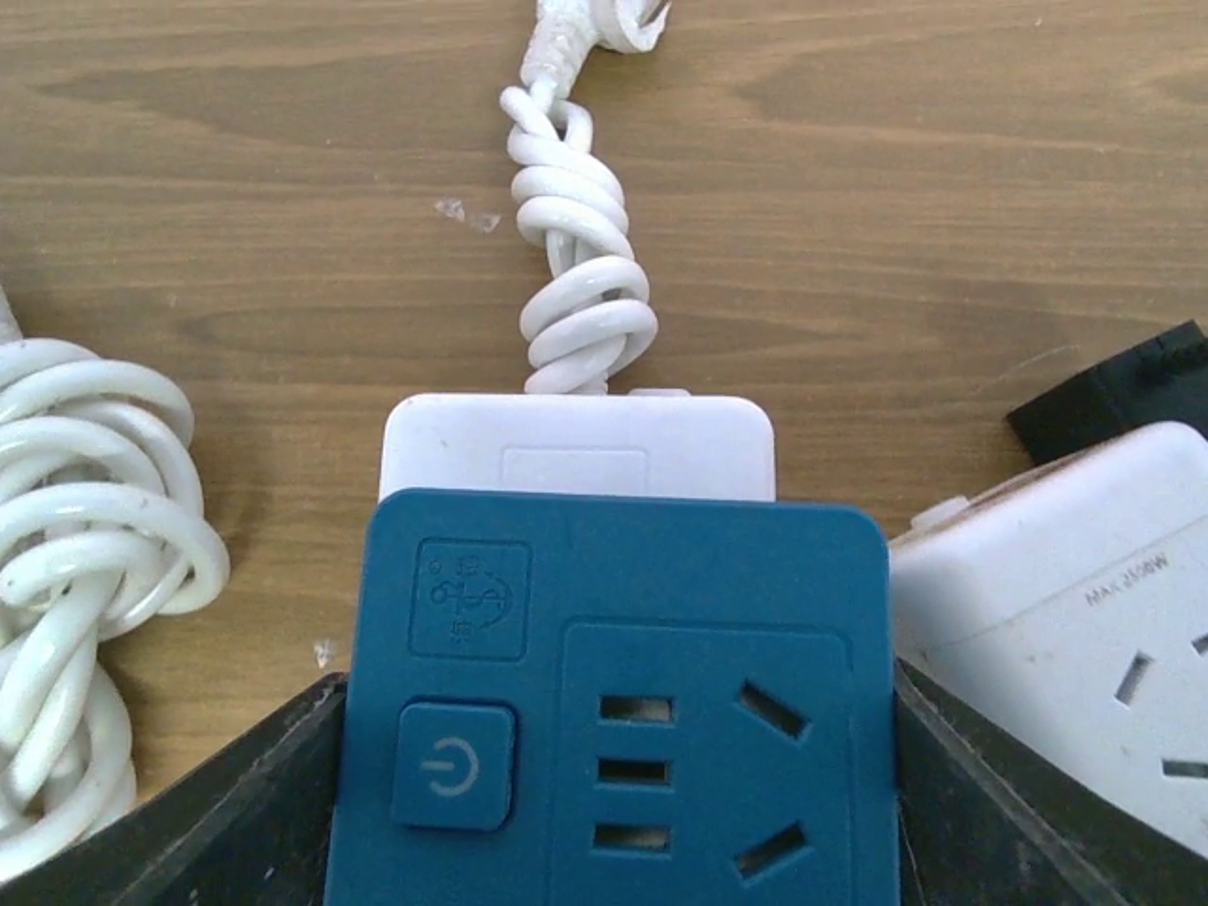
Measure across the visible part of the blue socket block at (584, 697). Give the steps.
Physical span ≈ 6.0 cm
Opposite edges: (348, 697), (891, 697)
Span in pixels = 891 − 348 = 543 px
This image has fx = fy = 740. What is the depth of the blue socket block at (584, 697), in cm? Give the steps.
Distance from the camera = focal length × physical span / span in pixels = 740 × 6.0 / 543 = 8.2 cm
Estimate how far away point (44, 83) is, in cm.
20.5
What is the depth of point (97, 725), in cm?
15.3
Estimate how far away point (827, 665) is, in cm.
8.1
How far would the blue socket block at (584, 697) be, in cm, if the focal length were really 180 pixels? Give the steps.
Distance from the camera = focal length × physical span / span in pixels = 180 × 6.0 / 543 = 2.0 cm
